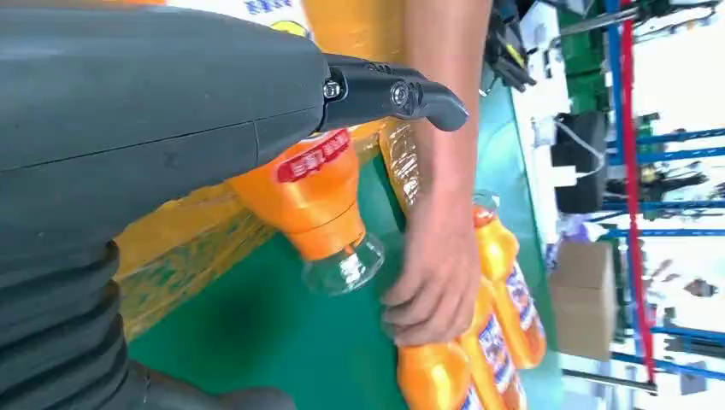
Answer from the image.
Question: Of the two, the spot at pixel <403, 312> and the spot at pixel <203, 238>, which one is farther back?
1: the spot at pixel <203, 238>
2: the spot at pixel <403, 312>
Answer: 2

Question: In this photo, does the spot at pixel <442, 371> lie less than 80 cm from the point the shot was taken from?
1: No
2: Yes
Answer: 2

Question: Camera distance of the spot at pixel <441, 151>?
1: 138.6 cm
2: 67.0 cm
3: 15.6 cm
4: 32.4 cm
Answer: 4

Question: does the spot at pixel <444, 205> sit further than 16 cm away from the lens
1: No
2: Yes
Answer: 2

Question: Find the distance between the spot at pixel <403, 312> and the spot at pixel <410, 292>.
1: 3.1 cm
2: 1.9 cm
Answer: 2

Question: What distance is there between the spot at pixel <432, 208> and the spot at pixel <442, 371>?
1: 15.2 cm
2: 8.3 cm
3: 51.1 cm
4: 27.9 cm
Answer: 1

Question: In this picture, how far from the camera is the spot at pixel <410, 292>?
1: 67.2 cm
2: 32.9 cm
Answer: 2

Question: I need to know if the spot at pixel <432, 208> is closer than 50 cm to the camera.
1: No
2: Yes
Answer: 2

